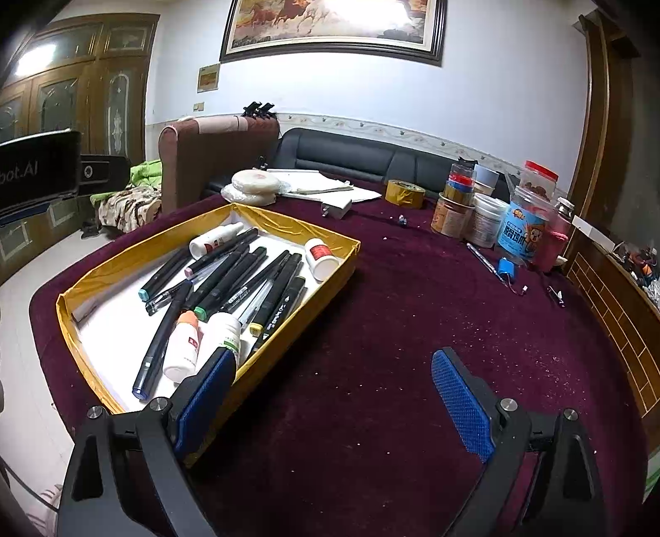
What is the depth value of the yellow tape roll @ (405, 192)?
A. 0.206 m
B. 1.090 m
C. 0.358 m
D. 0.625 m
D
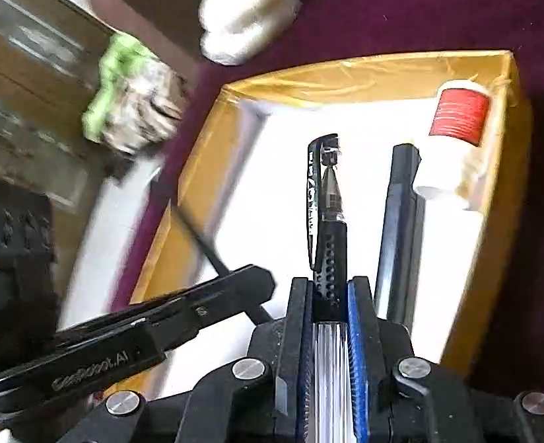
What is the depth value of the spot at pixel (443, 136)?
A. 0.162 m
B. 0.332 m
A
